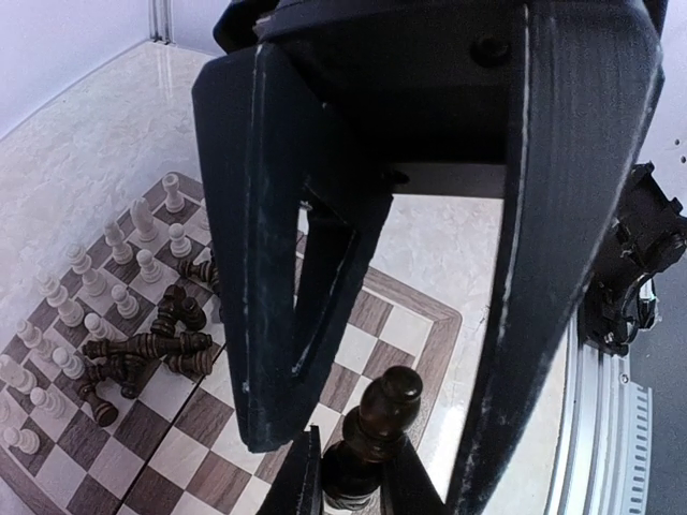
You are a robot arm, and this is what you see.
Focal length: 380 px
(1) What's the front-to-back distance from pixel 89,322 to pixel 183,53, relative to the camera? Round it.
Solution: 0.30 m
(2) What distance is pixel 472,367 from the camera at? Round it.
Solution: 0.29 m
(3) How far away from the viewer does pixel 166,147 sit? Round it.
Solution: 0.37 m
(4) From the camera, how far is pixel 213,131? Round it.
Solution: 0.06 m
(5) How far apart are pixel 396,460 and pixel 52,391 in real space, point to point? Round it.
Solution: 0.24 m
(6) Can you tell how far pixel 396,460 is from the camera? Round it.
Solution: 0.08 m
(7) Estimate the real-world distance between pixel 472,367 and pixel 89,322. Round it.
Solution: 0.29 m
